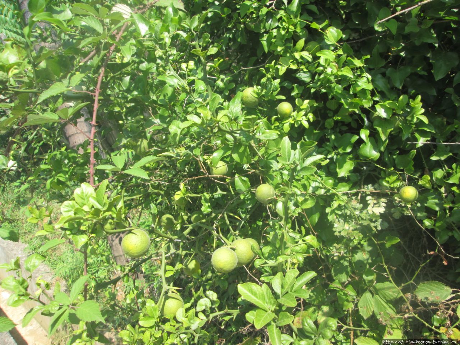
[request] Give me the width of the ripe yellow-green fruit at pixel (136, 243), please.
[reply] approx. 1.9 inches
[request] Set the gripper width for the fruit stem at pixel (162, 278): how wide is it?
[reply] approx. 0.3 inches
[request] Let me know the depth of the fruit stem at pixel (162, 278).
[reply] approx. 25.6 inches
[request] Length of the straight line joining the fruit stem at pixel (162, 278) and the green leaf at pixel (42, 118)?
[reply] approx. 12.5 inches
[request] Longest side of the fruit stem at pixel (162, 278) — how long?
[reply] approx. 3.7 inches
